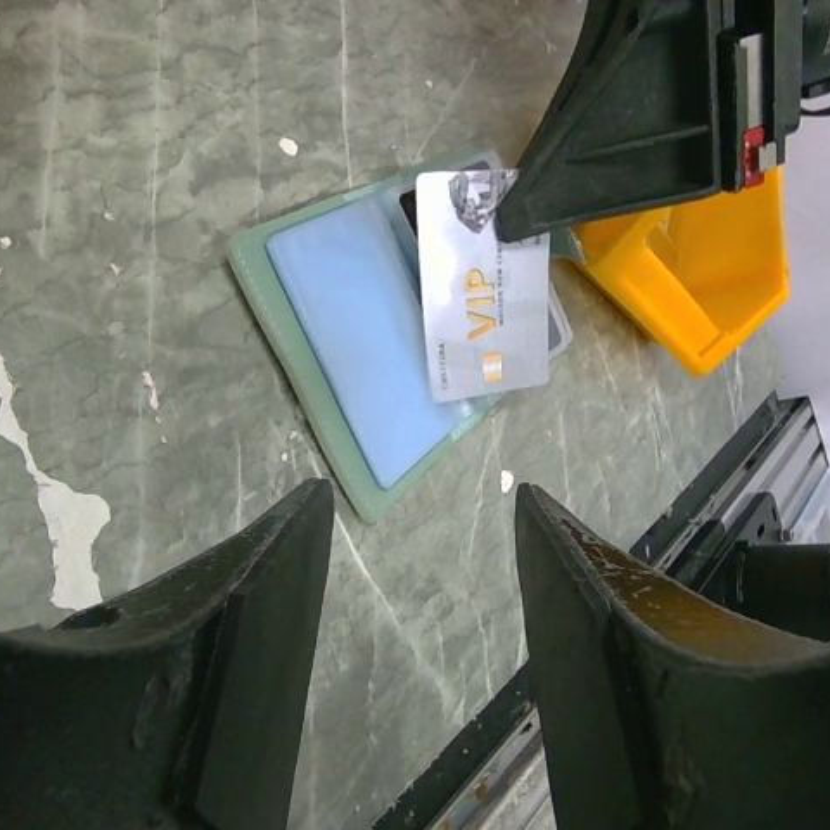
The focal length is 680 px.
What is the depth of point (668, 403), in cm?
42.6
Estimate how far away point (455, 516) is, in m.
0.270
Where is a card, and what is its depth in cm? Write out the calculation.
Location: (485, 284)
Edge pixels: (480, 169), (491, 392)
Span in the image = sqrt((491 - 480)^2 + (392 - 169)^2) = 223 px
Real span ≈ 8.5 cm
Distance from the camera = focal length * real span / span in the image = 680 * 8.5 / 223 = 25.9 cm
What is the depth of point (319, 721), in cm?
21.1
